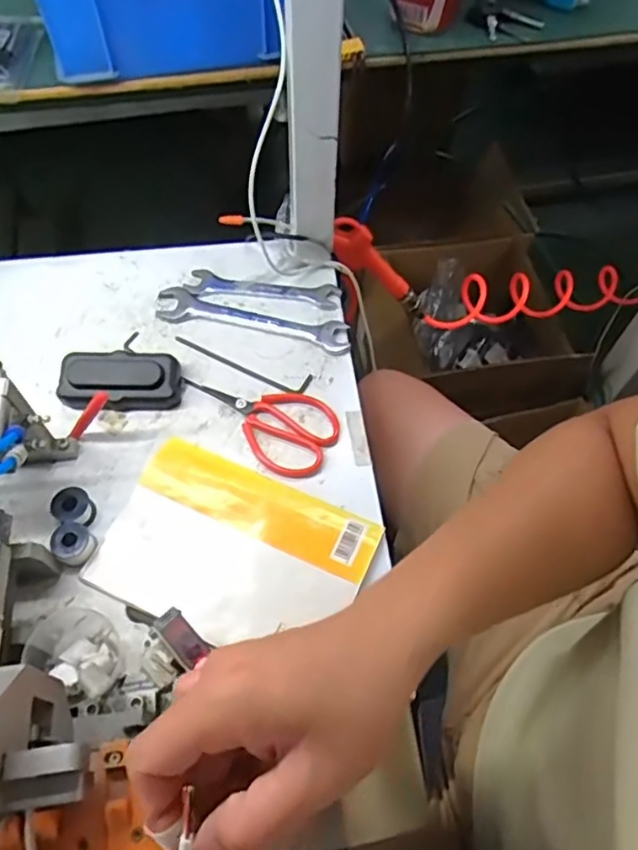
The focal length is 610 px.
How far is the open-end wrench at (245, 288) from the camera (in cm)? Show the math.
Opposite edges: (185, 285), (340, 301)
True size parallel to the image plane ≈ 16.1 cm
Size in pixels = √((340 − 185)² + (301 − 285)²) = 156 px
Depth = focal length × true size ÷ size in pixels = 610 × 16.1 ÷ 156 = 63.0 cm
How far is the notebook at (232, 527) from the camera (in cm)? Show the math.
Opposite edges: (124, 506), (347, 604)
True size parallel to the image plane ≈ 19.7 cm
Size in pixels = √((347 − 124)² + (604 − 506)²) = 244 px
Depth = focal length × true size ÷ size in pixels = 610 × 19.7 ÷ 244 = 49.2 cm
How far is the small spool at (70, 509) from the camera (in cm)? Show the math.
Opposite edges: (49, 506), (96, 506)
True size parallel to the image plane ≈ 3.8 cm
Size in pixels = 96 − 49 = 47 px
Depth = focal length × true size ÷ size in pixels = 610 × 3.8 ÷ 47 = 49.3 cm
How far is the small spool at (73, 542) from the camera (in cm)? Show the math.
Opposite edges: (49, 545), (97, 545)
True size parallel to the image plane ≈ 3.8 cm
Size in pixels = 97 − 49 = 48 px
Depth = focal length × true size ÷ size in pixels = 610 × 3.8 ÷ 48 = 48.3 cm
